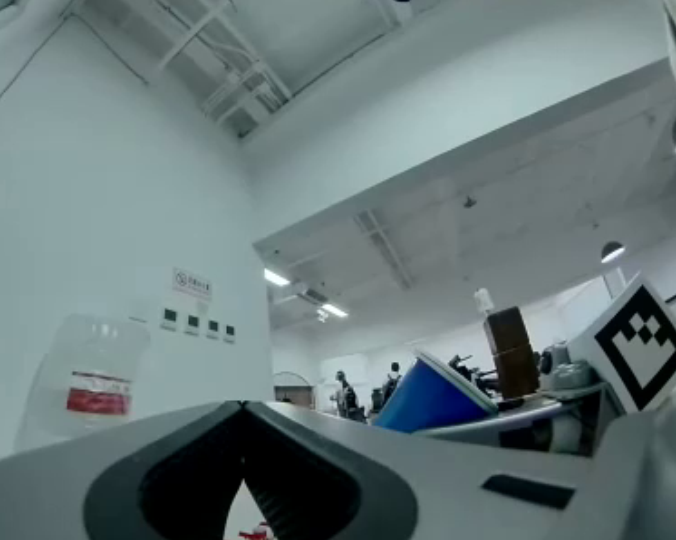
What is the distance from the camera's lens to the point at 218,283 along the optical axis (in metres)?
1.44

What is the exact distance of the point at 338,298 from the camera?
21.112 ft

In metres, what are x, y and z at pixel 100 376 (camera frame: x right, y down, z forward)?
(-0.582, 0.286, 0.494)

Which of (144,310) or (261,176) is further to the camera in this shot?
(261,176)

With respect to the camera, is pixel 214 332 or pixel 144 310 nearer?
pixel 144 310

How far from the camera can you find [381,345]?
6.60 m

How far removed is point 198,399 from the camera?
1.05 metres

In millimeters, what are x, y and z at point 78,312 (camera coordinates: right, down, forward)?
(-859, 157, 646)

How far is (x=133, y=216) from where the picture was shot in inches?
38.87

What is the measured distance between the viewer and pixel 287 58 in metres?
2.07

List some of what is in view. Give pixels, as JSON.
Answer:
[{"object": "cup", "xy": [434, 399]}]

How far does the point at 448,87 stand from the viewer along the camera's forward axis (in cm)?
166.6

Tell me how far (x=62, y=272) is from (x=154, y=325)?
1.433 ft

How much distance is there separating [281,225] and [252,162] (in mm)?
830

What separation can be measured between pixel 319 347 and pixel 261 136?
5453 mm

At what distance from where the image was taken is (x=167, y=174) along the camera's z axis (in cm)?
127.9

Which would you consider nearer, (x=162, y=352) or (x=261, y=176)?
(x=162, y=352)

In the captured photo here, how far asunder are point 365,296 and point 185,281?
5.70m
